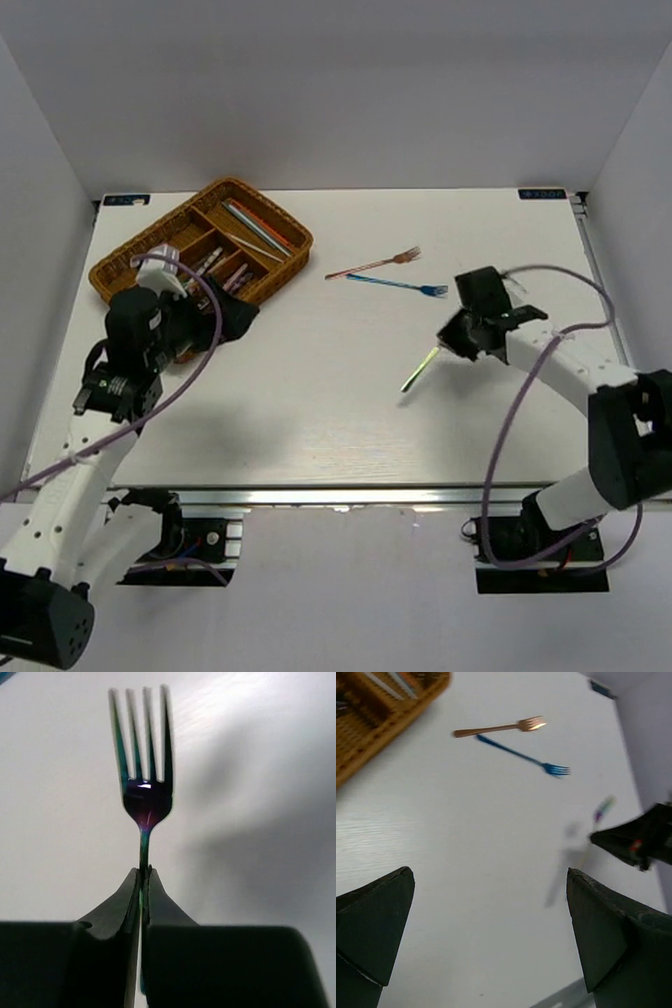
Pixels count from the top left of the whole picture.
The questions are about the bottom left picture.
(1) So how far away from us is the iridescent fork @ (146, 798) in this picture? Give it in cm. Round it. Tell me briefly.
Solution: The depth of the iridescent fork @ (146, 798) is 12 centimeters.
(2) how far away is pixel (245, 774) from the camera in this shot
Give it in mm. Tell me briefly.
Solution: The depth of pixel (245, 774) is 167 millimeters.
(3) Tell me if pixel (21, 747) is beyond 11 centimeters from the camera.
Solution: yes
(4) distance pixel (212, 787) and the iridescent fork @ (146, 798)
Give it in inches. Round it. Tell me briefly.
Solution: Straight-line distance, pixel (212, 787) to the iridescent fork @ (146, 798): 3 inches.
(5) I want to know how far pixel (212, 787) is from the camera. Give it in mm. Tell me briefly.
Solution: The range from the camera to pixel (212, 787) is 177 millimeters.
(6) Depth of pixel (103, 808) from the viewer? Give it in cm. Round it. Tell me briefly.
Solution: The depth of pixel (103, 808) is 21 centimeters.
